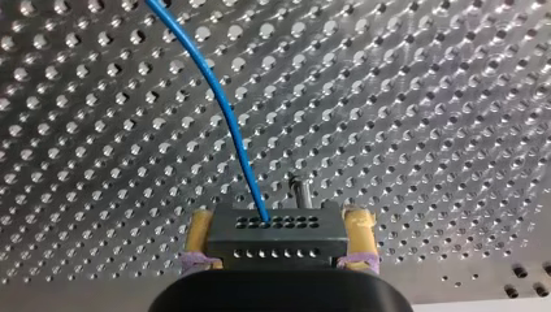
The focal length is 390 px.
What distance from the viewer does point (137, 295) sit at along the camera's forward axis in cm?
37.3

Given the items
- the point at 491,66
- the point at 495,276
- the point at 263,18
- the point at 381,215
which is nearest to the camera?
the point at 263,18

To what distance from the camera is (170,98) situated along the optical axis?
0.873ft

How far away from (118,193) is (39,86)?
9.5 cm

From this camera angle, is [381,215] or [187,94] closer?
[187,94]

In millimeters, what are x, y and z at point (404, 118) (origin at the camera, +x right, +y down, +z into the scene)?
(92, -35, 282)

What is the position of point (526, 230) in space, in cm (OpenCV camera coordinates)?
(22.0, 5.6, 34.6)

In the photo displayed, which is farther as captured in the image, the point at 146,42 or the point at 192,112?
the point at 192,112

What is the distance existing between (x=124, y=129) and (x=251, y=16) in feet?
0.392

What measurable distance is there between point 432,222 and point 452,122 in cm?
9.5

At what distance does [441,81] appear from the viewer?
0.882 ft

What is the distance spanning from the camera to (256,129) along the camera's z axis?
0.284 m

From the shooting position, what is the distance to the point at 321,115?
27.8 cm

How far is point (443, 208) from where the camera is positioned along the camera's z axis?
0.329m

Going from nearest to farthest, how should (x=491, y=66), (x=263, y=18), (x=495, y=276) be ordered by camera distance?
(x=263, y=18)
(x=491, y=66)
(x=495, y=276)

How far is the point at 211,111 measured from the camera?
0.894 feet

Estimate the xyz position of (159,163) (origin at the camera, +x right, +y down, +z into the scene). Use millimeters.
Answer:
(-88, -3, 294)

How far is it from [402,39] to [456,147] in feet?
0.322

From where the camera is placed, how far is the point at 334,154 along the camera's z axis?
11.62 inches

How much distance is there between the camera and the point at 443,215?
0.333 m

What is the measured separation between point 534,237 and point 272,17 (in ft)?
0.988

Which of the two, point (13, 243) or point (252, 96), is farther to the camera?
point (13, 243)

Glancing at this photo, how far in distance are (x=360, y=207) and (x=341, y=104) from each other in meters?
0.096
